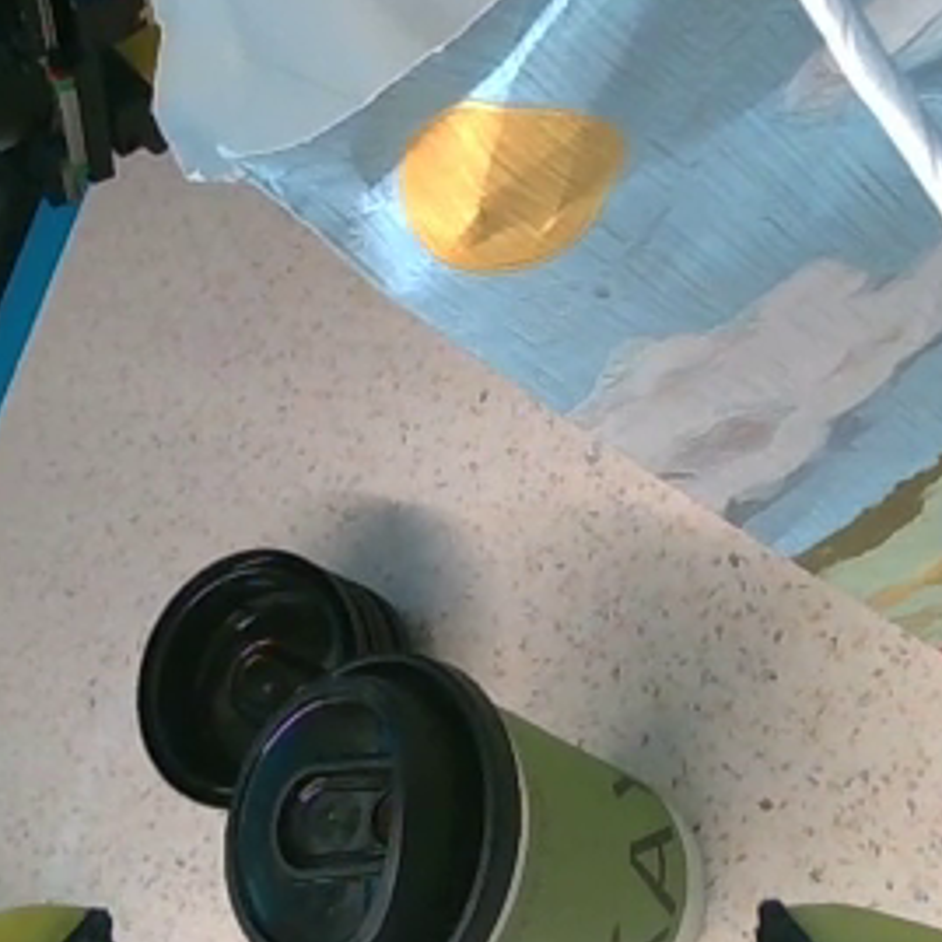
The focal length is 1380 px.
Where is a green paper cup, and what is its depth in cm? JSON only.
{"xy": [432, 856], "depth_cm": 30.3}
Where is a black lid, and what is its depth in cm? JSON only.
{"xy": [372, 821], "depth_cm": 31.9}
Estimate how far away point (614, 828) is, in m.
0.351
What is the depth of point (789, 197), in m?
0.188
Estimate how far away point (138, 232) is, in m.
0.764
